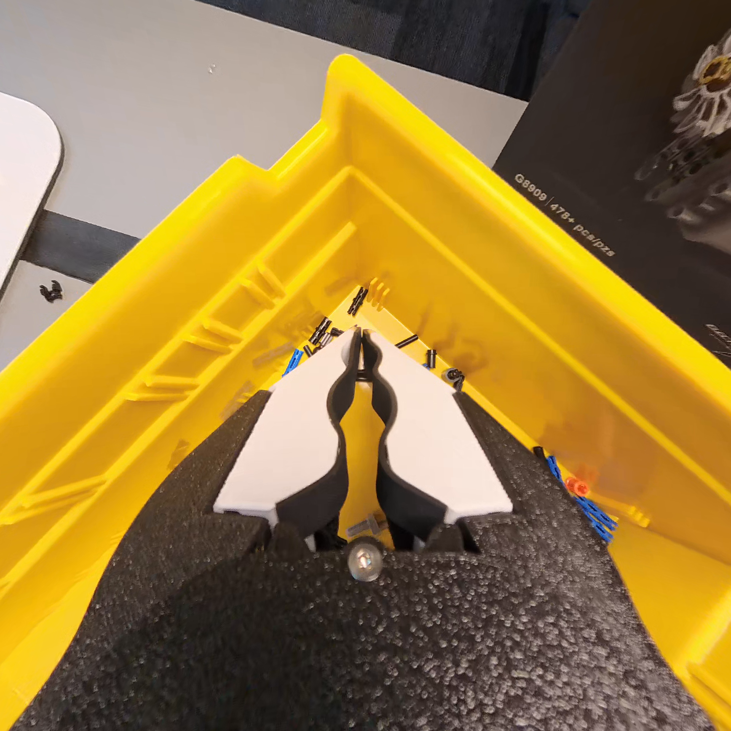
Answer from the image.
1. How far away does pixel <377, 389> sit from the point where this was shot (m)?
Its depth is about 0.106 m.
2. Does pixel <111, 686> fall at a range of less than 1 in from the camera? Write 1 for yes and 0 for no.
0
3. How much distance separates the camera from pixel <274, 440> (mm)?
It's about 79 mm away.
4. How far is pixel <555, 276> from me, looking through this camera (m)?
Pixel <555, 276> sits about 0.071 m away.
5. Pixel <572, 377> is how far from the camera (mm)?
The camera is 96 mm from pixel <572, 377>.
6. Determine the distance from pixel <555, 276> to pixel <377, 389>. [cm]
Close to 6.1 cm.
